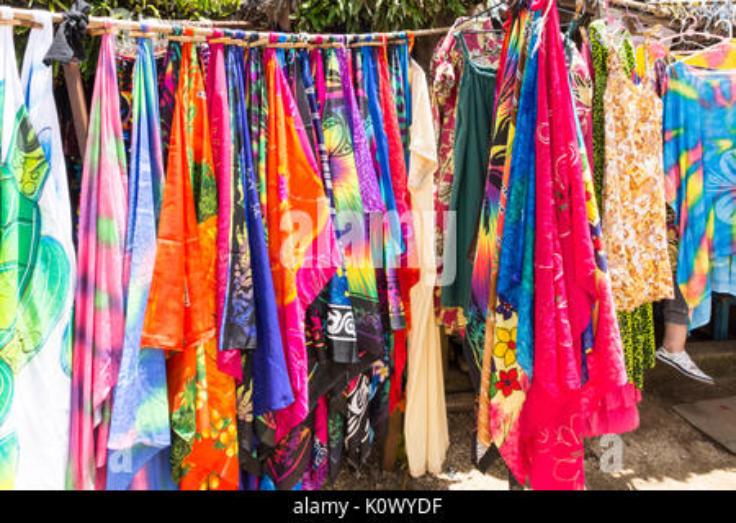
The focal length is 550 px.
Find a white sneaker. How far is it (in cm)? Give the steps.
Pixel: (684, 365)
Edge pixels: (658, 350), (713, 383)
Span in the image = √((713 − 658)² + (383 − 350)²) = 64 px
True span ≈ 25.1 cm
Depth = focal length × true span ÷ span in the image = 550 × 25.1 ÷ 64 = 215.7 cm
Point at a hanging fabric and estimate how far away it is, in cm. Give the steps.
Pixel: (98, 281)
Edge pixels: (89, 487), (108, 33)
Span in the image = √((108 − 89)² + (487 − 33)²) = 454 px
True span ≈ 127.7 cm
Depth = focal length × true span ÷ span in the image = 550 × 127.7 ÷ 454 = 154.7 cm
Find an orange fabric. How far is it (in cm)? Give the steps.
Pixel: (193, 298)
Edge pixels: (187, 30), (200, 487)
Span in the image = √((200 − 187)² + (487 − 30)²) = 457 px
True span ≈ 135.7 cm
Depth = focal length × true span ÷ span in the image = 550 × 135.7 ÷ 457 = 163.3 cm
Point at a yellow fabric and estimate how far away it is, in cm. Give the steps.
Pixel: (421, 303)
Edge pixels: (414, 64), (424, 473)
Span in the image = √((424 − 414)² + (473 − 64)²) = 409 px
True span ≈ 163.9 cm
Depth = focal length × true span ÷ span in the image = 550 × 163.9 ÷ 409 = 220.4 cm
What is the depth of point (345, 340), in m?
1.813
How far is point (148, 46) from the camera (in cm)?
161.3
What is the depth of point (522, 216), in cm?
154.4
